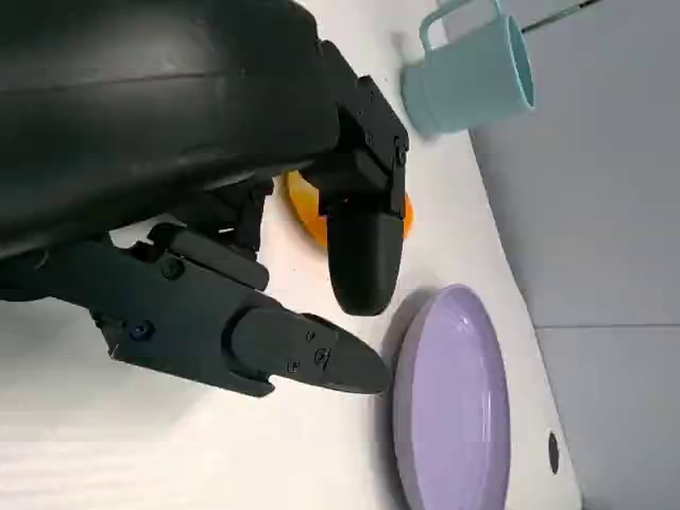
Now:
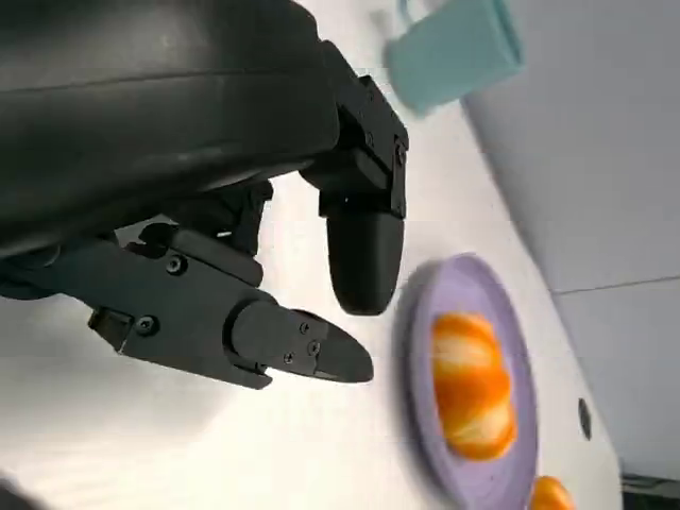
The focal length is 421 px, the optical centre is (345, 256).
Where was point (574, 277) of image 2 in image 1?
[558, 314]
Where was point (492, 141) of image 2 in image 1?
[494, 172]
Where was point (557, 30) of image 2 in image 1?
[569, 73]
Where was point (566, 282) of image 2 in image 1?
[550, 317]
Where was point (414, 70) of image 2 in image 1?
[428, 97]
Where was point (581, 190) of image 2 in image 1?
[575, 230]
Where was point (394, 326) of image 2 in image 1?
[381, 350]
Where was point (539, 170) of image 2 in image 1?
[536, 206]
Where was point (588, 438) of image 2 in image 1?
[554, 471]
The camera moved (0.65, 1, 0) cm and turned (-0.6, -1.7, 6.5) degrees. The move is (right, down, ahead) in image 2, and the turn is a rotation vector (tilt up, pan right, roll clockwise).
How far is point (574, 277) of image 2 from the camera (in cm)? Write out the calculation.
In image 1: (558, 314)
Lens distortion: small
With the camera's turn undone = (558, 314) rotated by (0.6, 1.7, -6.5) degrees = (579, 285)
Shift in y = 285 - 277 = 8 px, too small to triangulate
Depth ≈ 55.3 cm
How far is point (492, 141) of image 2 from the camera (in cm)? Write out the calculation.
In image 1: (494, 172)
Lens distortion: small
With the camera's turn undone = (494, 172) rotated by (0.6, 1.7, -6.5) degrees = (498, 149)
Shift in y = 149 - 141 = 8 px, too small to triangulate
Depth ≈ 51.6 cm
